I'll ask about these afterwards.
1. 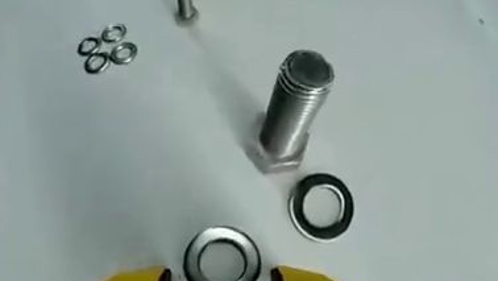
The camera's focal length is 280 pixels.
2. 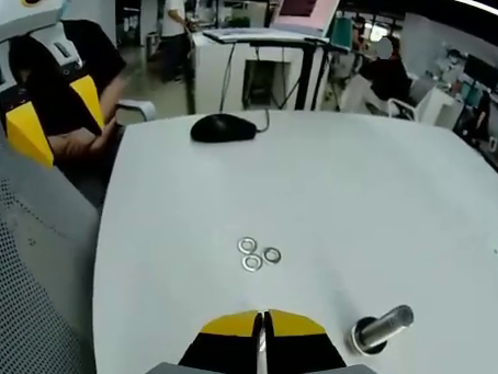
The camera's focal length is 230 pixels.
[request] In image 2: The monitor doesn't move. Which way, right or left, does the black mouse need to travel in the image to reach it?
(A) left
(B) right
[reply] B
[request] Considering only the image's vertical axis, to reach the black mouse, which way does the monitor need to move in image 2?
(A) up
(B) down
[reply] B
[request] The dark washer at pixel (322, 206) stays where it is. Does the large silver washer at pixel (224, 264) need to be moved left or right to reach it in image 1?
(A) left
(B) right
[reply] B
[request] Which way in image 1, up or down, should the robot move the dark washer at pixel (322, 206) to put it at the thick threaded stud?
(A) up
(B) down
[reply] A
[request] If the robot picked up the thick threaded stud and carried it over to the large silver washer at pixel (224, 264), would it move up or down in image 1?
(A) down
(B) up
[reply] A
